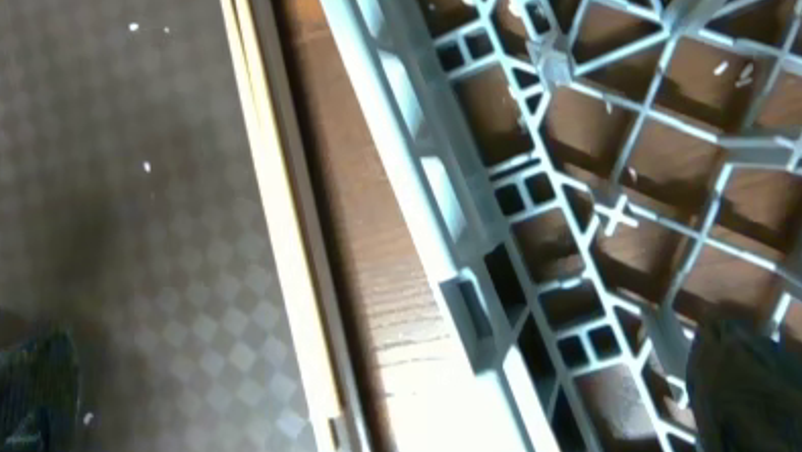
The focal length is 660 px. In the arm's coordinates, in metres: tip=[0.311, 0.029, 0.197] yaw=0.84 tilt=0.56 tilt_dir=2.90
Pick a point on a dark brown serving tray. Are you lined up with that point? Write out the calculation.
Dark brown serving tray: pixel (49, 194)
Where the gripper would land: (520, 236)
Offset right in the picture ≈ -0.254 m
Offset up in the picture ≈ 0.013 m
Picture right, in the arm's axes = (cos(yaw), sin(yaw)) = (cos(0.84), sin(0.84)) = (0.667, 0.745)
Picture up, in the arm's axes = (-sin(yaw), cos(yaw)) = (-0.745, 0.667)
Move = offset right × picture right + offset up × picture up = -0.254 × (0.667, 0.745) + 0.013 × (-0.745, 0.667) = (-0.179, -0.181) m
Goal = tip + move = (0.311, 0.029) + (-0.179, -0.181) = (0.132, -0.152) m
Length of the move = √((-0.179)² + (-0.181)²) = 0.255 m
Lined up (within 0.02 m)? 0.255 ≥ 0.02, so no
